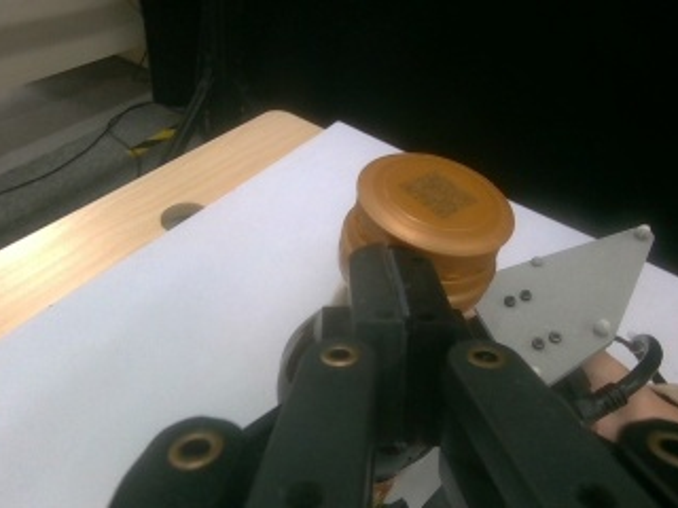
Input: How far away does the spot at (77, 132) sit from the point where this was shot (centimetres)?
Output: 162.3
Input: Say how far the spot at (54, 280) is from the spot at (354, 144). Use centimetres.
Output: 35.6
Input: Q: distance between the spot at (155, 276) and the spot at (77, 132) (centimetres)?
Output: 153.2
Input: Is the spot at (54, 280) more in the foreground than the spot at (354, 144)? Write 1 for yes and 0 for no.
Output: 1
